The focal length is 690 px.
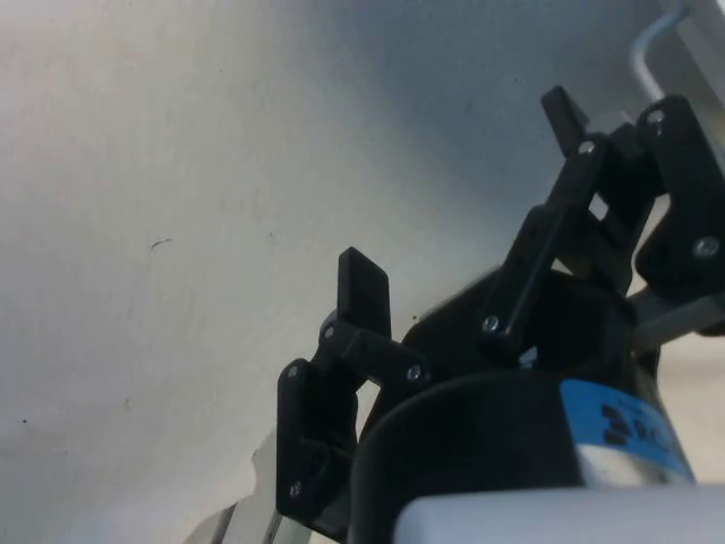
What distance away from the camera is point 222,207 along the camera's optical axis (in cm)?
49.4

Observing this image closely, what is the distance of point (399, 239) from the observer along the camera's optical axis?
0.518m

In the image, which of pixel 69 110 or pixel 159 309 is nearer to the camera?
pixel 69 110

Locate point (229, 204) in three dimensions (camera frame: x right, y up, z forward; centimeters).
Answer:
(-9.7, 5.7, 49.5)

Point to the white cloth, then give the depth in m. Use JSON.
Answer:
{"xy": [170, 170], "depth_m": 0.483}

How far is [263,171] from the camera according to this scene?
0.492 metres

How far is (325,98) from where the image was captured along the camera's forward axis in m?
0.484

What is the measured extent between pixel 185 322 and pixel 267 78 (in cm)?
18.6

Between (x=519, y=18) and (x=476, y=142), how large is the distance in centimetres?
8.9

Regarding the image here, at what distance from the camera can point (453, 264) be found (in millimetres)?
528

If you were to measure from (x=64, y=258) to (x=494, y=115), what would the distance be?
12.77 inches

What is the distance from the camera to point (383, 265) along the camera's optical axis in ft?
1.709

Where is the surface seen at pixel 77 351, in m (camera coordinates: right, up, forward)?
(-0.210, -0.049, 0.507)

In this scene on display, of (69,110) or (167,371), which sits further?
(167,371)

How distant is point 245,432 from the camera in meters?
0.539

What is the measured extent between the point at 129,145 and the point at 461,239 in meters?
0.248

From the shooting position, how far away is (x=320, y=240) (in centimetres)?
51.0
